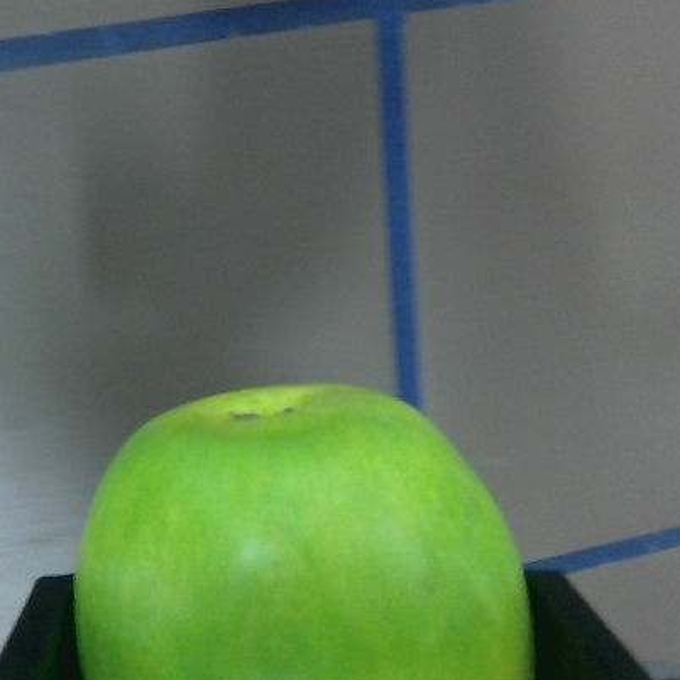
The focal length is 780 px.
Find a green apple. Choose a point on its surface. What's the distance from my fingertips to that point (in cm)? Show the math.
Where the fingertips would meet: at (295, 595), depth ~ 16.0 cm
Green apple: at (295, 555), depth ~ 13.7 cm
Forward = object depth - fingertip depth = 13.7 - 16.0 = -2.3 cm
Right of the fingertips ~ -0.2 cm
Down from the fingertips ~ -1.5 cm
Distance = sqrt(forward**2 + right**2 + down**2) = sqrt((-2.3)**2 + (-0.2)**2 + (-1.5)**2) = 2.8 cm
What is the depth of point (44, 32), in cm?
26.2
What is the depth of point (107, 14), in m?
0.264
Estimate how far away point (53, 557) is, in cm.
30.3
